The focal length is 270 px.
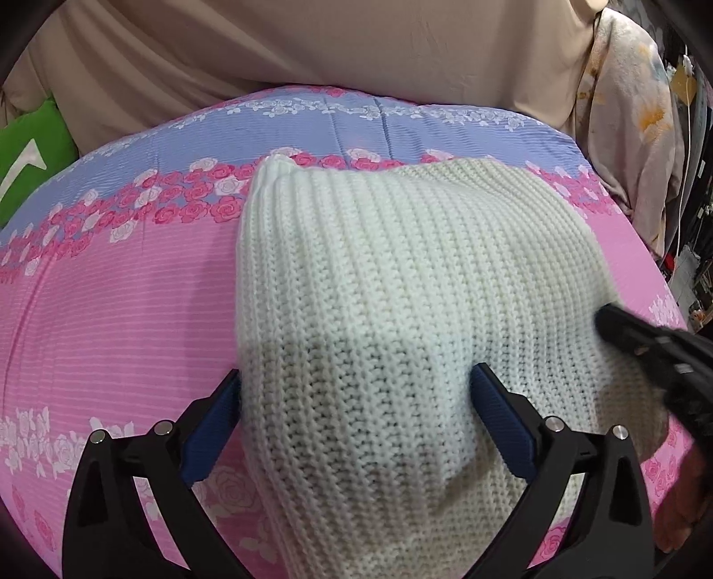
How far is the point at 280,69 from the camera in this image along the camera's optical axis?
0.362 metres

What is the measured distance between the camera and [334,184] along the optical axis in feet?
0.386

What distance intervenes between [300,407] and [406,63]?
1.817ft

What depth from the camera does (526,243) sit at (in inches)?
4.61

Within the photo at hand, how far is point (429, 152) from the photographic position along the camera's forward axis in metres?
0.308

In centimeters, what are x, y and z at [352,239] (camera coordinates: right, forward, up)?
(-0.1, 10.1, 1.9)

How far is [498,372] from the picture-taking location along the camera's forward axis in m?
0.100

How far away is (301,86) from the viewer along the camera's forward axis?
407 mm

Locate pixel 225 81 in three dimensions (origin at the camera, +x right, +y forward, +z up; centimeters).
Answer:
(-25.7, 38.2, 41.6)

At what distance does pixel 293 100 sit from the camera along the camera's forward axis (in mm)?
360

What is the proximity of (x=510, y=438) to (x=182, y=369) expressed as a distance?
16.6 centimetres

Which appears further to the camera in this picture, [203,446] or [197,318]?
[197,318]

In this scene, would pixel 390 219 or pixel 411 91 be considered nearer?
pixel 390 219

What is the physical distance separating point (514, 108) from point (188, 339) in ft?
2.239

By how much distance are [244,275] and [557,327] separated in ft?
0.469

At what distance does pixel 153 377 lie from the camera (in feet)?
0.421

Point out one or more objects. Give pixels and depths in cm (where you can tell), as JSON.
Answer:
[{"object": "green cushion", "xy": [31, 151]}, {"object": "floral cloth", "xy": [632, 111]}, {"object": "beige draped cloth", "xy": [311, 40]}, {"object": "white chunky-knit garment", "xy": [401, 285], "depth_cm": 9.7}]

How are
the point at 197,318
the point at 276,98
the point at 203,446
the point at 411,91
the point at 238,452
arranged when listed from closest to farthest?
1. the point at 203,446
2. the point at 238,452
3. the point at 197,318
4. the point at 276,98
5. the point at 411,91
